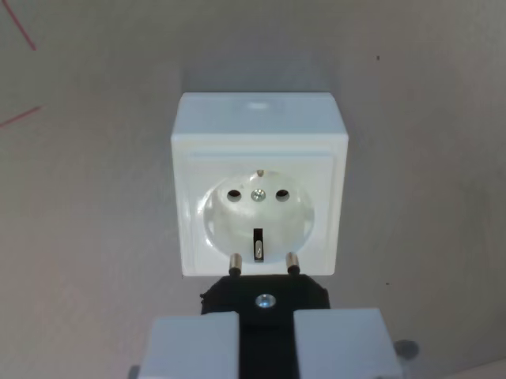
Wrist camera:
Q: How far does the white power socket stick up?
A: 0.052 meters
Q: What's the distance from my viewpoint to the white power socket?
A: 0.180 meters
